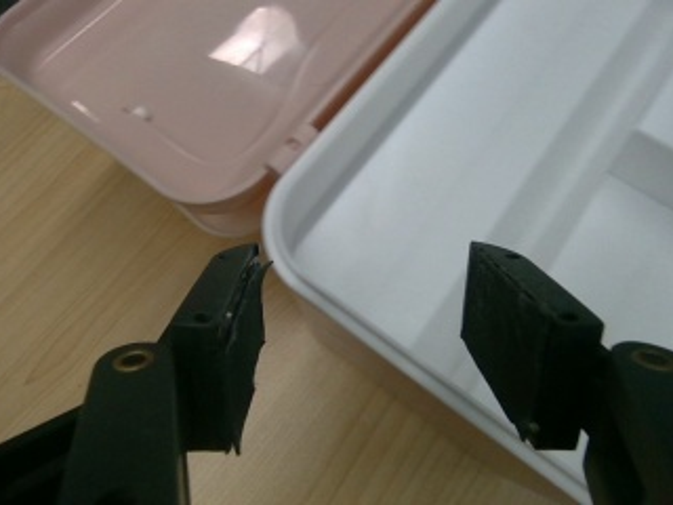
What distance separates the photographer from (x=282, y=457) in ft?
0.77

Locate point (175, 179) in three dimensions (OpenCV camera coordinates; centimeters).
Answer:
(-6.1, -2.7, 17.0)

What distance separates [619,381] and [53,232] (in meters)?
0.30

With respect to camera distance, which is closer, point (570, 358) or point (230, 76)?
point (570, 358)

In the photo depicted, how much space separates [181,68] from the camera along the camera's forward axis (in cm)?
20.6

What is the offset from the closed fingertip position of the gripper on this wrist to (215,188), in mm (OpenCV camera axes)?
(-51, -32, 58)

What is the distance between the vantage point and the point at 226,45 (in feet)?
0.69

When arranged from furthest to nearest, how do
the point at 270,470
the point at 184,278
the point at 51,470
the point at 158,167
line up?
the point at 184,278 → the point at 270,470 → the point at 158,167 → the point at 51,470

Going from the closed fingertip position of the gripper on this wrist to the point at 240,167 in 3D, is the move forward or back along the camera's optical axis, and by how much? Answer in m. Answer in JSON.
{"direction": "forward", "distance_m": 0.067}

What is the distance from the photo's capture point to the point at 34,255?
0.882ft

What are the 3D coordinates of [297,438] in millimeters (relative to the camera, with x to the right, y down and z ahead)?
(-21, 97, 237)

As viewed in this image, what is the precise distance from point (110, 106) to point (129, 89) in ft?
0.04

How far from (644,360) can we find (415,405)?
17.9cm

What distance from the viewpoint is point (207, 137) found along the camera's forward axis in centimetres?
19.0

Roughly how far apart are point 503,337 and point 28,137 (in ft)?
1.08

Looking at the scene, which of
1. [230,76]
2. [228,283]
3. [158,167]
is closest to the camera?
[228,283]

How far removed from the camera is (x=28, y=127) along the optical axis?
0.30 meters

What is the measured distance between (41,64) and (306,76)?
124 millimetres

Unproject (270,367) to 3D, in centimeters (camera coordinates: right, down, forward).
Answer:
(-3.7, 6.3, 24.9)

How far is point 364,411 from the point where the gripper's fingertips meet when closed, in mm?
150

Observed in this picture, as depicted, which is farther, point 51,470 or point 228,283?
point 228,283

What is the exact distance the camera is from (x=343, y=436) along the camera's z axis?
0.24 metres

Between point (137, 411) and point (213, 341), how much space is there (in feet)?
0.05

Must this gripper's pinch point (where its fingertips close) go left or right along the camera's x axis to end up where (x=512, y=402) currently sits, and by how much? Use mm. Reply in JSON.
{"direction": "right", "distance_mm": 27}

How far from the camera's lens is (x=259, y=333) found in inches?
3.67

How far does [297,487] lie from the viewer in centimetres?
23.0

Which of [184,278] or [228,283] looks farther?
[184,278]
